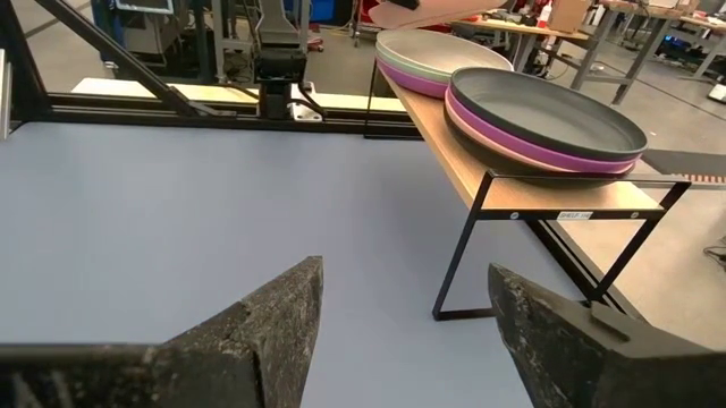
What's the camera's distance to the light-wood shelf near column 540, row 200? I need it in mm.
316 mm.
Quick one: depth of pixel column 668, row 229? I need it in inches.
85.6 in.
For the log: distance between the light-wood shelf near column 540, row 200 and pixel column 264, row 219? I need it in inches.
12.2 in.
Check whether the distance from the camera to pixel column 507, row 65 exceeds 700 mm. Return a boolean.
False
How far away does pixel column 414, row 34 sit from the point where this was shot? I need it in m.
0.519 m.
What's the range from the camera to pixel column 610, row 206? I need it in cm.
32.8 cm.
